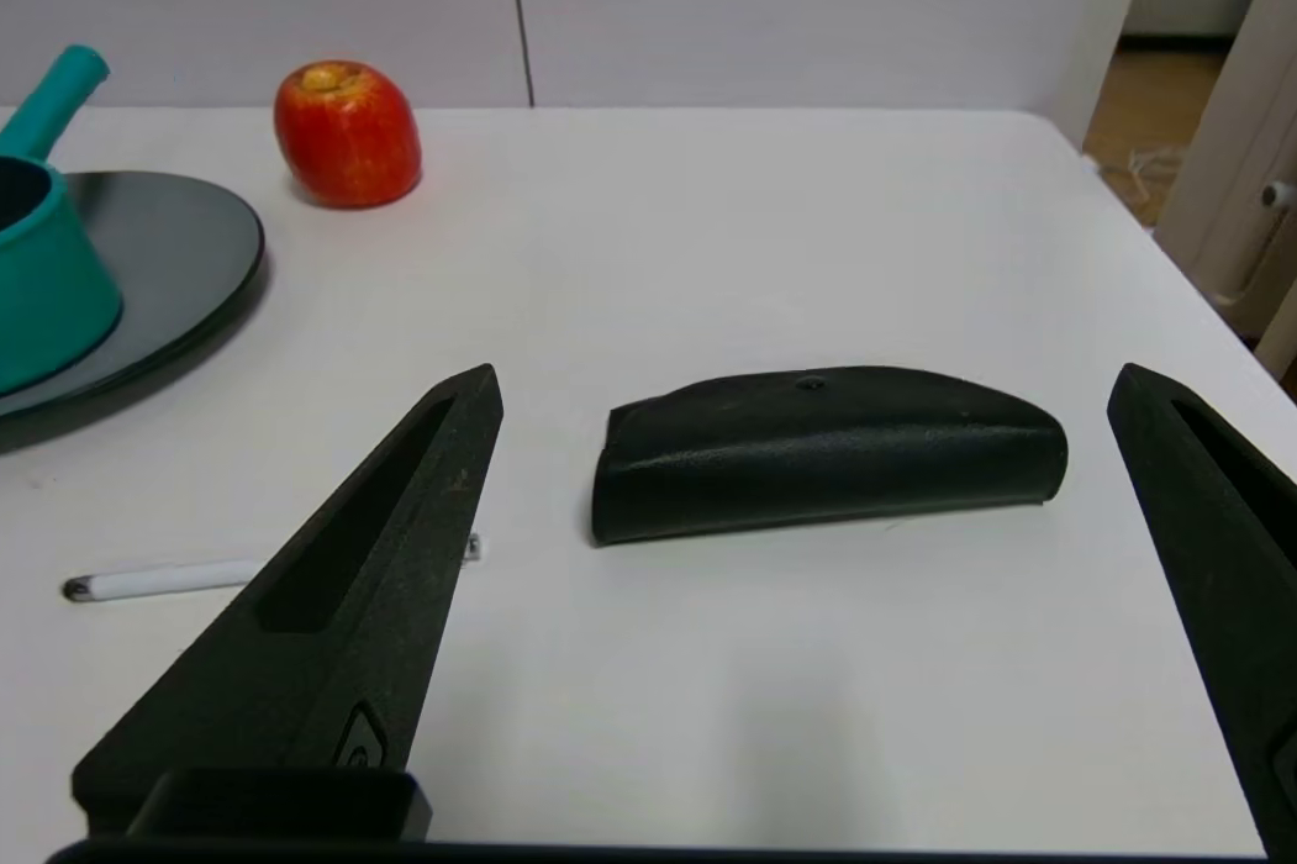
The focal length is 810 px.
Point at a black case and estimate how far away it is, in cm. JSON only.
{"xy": [824, 451], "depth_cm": 28.8}
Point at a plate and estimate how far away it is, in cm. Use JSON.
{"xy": [177, 241], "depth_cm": 42.0}
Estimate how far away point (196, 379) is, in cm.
35.8
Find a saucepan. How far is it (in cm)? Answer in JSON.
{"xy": [6, 283], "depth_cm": 31.8}
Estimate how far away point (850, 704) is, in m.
0.252
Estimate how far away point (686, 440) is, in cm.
28.5
